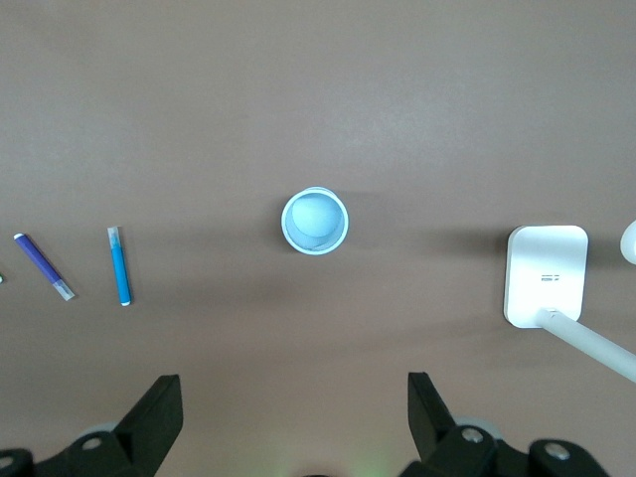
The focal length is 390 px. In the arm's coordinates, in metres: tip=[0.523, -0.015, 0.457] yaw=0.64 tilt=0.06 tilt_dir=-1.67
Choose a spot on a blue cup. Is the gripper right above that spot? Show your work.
Blue cup: at (315, 222)
Going straight down, the gripper lands at: (323, 231)
Gap right in the image ≈ -0.012 m
Gap up in the image ≈ 0.015 m
Image right, in the arm's axes = (cos(yaw), sin(yaw)) = (cos(0.64), sin(0.64)) = (0.802, 0.597)
Image up, in the arm's axes = (-sin(yaw), cos(yaw)) = (-0.597, 0.802)
Move = gap right × image right + gap up × image up = -0.012 × (0.802, 0.597) + 0.015 × (-0.597, 0.802) = (-0.019, 0.005) m
Goal = tip + move = (0.523, -0.015) + (-0.019, 0.005) = (0.504, -0.010) m
Distance to move = √((-0.019)² + 0.005²) = 0.01965 m
Lined up (within 0.02 m)? 0.01965 < 0.02, so yes
